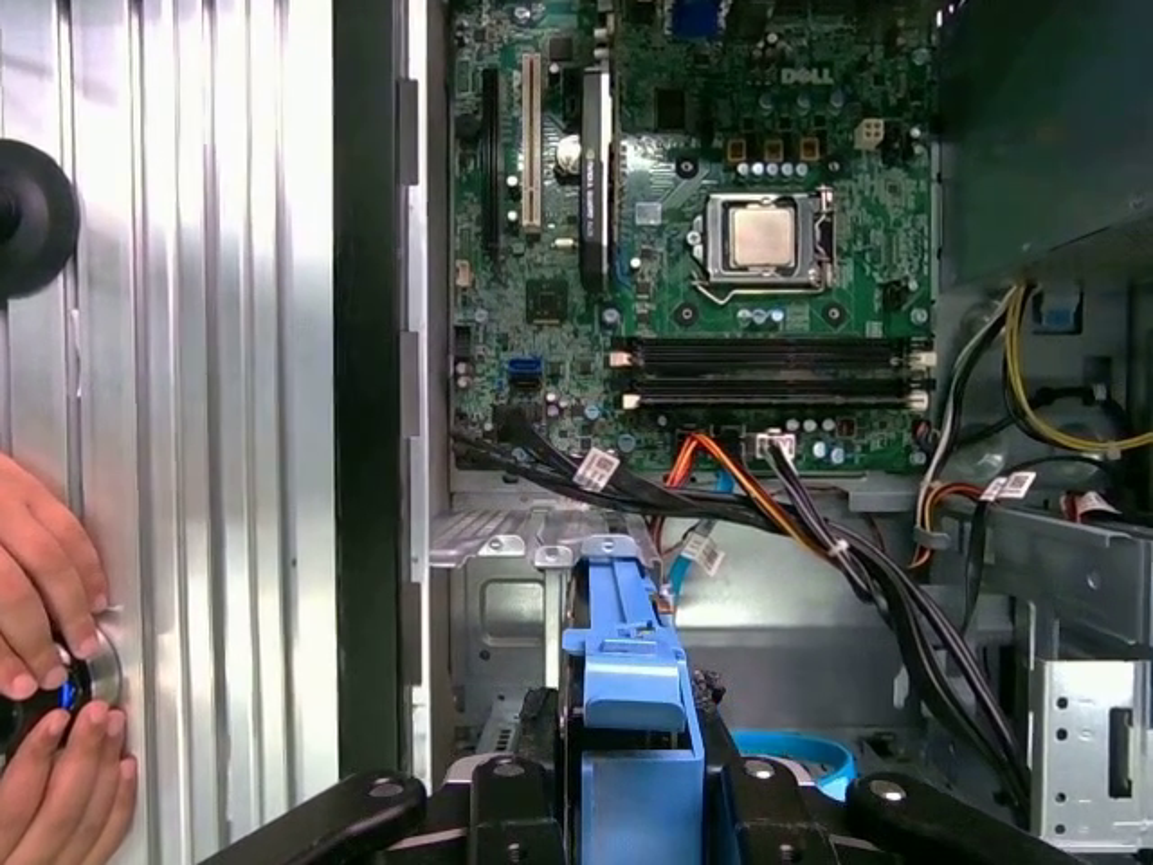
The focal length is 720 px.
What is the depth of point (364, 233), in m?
0.209
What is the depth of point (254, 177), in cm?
38.5
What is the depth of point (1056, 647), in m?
0.265
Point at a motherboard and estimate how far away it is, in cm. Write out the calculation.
Location: (694, 179)
Opposite edges: (453, 236), (932, 236)
Size in pixels = 932 - 453 = 479 px
Physical size ≈ 24.5 cm
Distance = focal length · physical size / size in pixels = 720 · 24.5 / 479 = 36.8 cm
